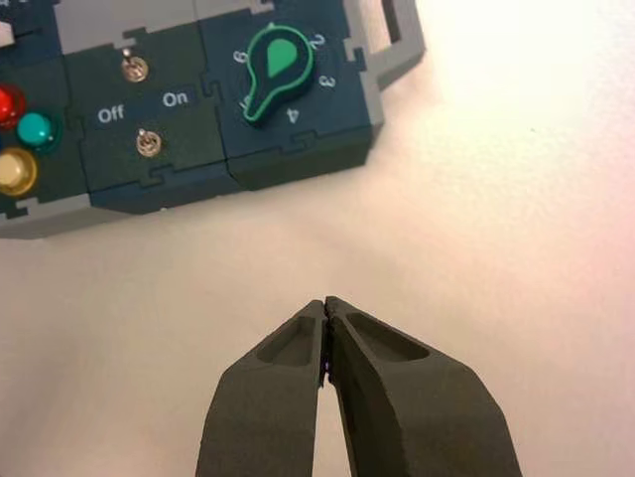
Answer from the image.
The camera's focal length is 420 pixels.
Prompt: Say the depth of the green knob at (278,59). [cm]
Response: Roughly 26.4 centimeters.

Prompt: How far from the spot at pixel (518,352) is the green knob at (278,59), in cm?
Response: Roughly 30.1 centimeters.

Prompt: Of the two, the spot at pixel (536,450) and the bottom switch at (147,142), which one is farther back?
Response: The spot at pixel (536,450).

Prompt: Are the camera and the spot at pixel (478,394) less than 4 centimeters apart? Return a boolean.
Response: False

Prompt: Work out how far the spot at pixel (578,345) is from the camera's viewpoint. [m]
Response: Roughly 0.360 meters.

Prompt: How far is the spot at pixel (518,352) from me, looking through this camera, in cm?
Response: Roughly 36.0 centimeters.

